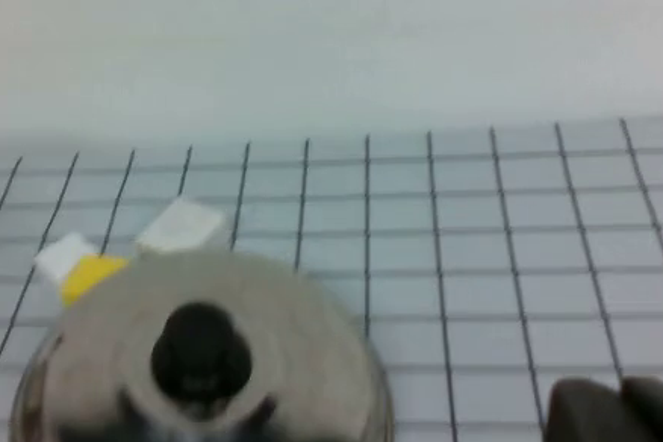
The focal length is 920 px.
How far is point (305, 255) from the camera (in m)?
0.662
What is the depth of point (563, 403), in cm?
11.0
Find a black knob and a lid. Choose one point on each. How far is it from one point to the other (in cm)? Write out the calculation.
Black knob: pixel (200, 354), depth ≈ 47.3 cm
Lid: pixel (205, 403), depth ≈ 48.9 cm
Difference across the image ≈ 2.8 cm
Depth difference = 48.9 − 47.3 = 1.6 cm
Straight-line distance = √(difference across the image² + depth difference²) = √(2.8² + 1.6²) = 3.2 cm
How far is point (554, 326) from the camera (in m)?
0.591
